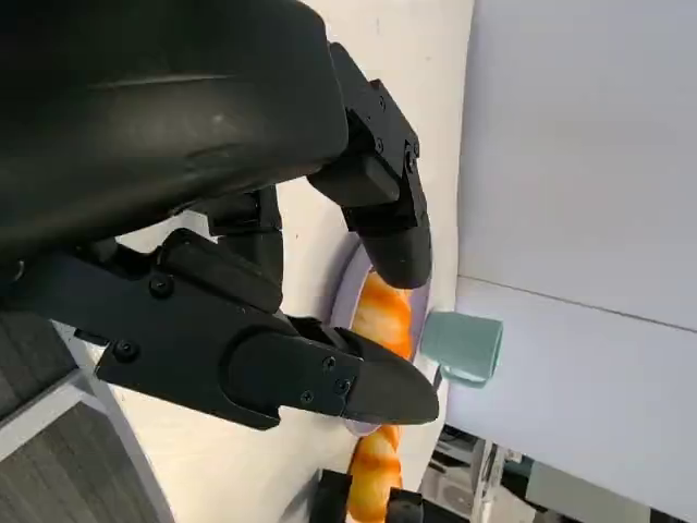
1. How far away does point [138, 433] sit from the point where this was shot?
7.3 in.
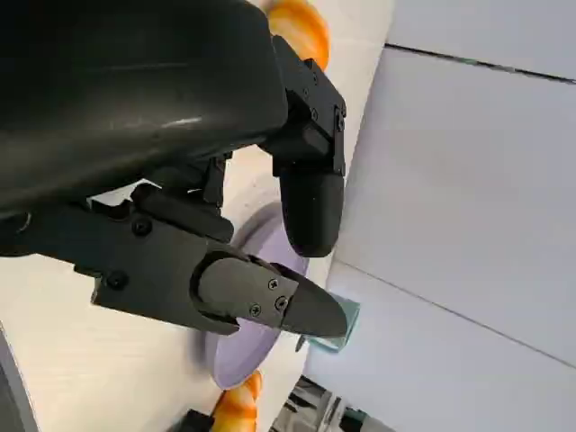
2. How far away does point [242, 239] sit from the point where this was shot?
13.6 in.
